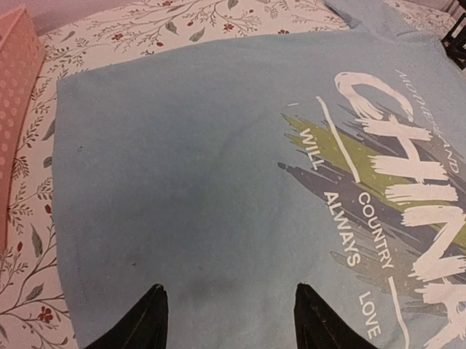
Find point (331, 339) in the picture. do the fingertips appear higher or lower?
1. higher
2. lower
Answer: 1. higher
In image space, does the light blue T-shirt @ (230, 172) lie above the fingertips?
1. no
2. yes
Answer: 2. yes
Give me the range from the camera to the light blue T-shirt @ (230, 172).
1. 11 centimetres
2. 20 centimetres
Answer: 2. 20 centimetres
